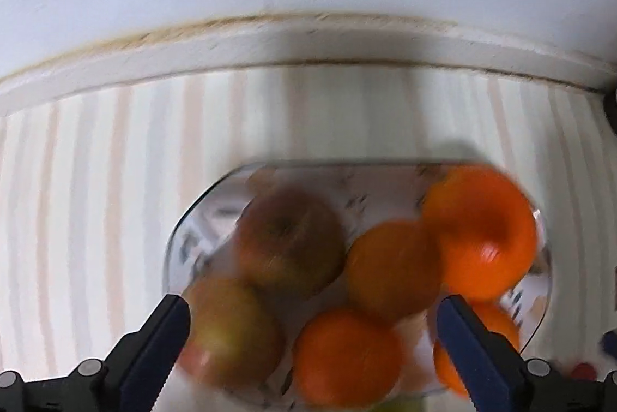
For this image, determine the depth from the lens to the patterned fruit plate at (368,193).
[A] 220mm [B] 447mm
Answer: A
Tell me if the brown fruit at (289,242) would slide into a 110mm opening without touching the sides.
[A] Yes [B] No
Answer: A
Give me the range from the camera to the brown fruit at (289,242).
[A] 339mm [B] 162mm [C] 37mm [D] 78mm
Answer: B
